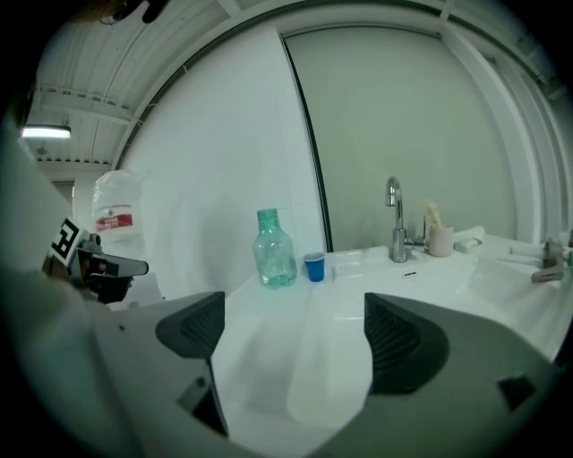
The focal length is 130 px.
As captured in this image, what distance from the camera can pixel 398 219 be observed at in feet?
1.13

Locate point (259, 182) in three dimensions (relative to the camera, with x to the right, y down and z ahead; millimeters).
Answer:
(-122, -181, 529)

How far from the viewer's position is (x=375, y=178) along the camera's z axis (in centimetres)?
52.3

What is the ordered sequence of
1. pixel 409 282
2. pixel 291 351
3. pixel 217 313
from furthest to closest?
pixel 409 282 > pixel 291 351 > pixel 217 313

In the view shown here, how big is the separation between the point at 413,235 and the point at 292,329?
64.2 centimetres

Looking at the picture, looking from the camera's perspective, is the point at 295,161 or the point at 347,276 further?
the point at 295,161

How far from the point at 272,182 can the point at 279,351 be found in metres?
0.51

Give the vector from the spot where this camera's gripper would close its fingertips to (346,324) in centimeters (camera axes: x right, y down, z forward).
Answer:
(12.4, 14.7, 12.3)

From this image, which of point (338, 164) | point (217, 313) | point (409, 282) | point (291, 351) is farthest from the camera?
point (338, 164)

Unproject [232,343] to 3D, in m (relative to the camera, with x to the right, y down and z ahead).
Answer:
(-0.102, 0.210, 0.186)

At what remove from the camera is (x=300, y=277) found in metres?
0.42

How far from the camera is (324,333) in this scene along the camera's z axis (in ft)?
0.69

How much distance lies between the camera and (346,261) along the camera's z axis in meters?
0.43

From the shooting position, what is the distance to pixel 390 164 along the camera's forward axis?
495 mm

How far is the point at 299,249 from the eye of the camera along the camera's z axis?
50.6 centimetres

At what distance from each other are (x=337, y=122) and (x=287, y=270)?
701 millimetres

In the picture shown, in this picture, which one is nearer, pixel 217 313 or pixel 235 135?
pixel 217 313

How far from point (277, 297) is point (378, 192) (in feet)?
1.90

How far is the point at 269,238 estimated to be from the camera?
38.7cm

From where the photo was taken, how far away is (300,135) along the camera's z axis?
18.10 inches

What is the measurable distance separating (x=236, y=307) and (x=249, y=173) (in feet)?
1.62

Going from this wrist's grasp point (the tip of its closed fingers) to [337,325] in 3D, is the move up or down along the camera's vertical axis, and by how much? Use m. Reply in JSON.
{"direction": "down", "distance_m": 0.147}

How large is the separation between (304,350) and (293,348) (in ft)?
0.06

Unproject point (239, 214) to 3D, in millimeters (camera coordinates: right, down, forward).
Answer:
(-218, -57, 570)

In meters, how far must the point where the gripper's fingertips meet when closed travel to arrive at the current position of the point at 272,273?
0.30

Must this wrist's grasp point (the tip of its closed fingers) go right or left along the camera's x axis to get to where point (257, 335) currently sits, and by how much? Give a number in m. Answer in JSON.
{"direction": "left", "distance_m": 0.052}
